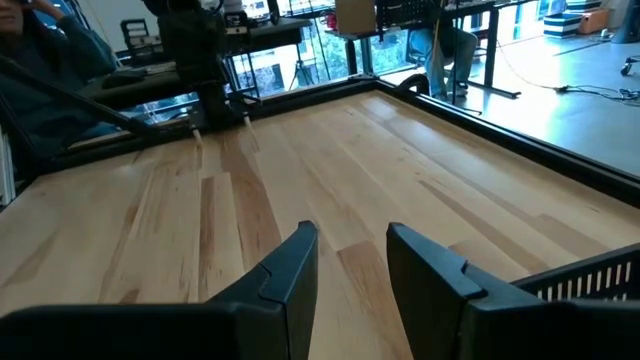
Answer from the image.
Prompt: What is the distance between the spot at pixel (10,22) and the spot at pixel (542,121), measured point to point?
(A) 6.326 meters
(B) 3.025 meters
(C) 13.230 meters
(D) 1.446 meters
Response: (B) 3.025 meters

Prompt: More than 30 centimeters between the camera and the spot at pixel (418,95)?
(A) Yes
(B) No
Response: (A) Yes

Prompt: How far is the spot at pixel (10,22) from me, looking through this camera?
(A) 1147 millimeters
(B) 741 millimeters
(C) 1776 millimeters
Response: (A) 1147 millimeters

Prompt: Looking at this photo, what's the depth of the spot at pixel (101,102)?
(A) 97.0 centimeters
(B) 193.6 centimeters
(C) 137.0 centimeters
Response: (A) 97.0 centimeters

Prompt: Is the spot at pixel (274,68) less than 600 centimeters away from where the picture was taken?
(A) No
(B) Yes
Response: (B) Yes

